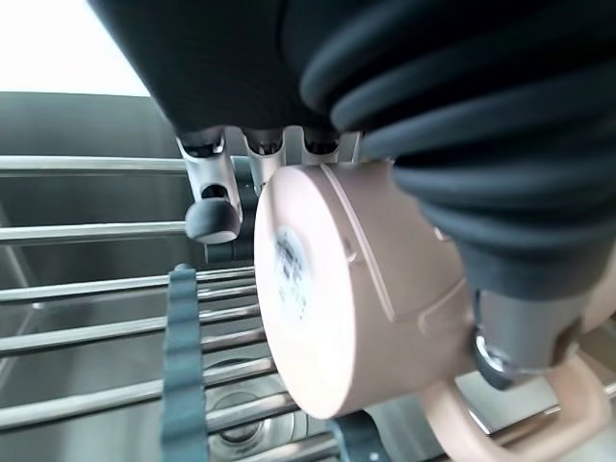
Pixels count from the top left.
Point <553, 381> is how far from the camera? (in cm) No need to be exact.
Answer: 10
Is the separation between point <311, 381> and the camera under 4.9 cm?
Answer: No
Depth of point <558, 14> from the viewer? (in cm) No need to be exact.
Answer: 4
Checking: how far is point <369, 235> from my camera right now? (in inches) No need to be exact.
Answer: 3
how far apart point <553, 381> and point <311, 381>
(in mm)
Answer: 79
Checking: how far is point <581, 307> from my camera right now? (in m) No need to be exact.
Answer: 0.07
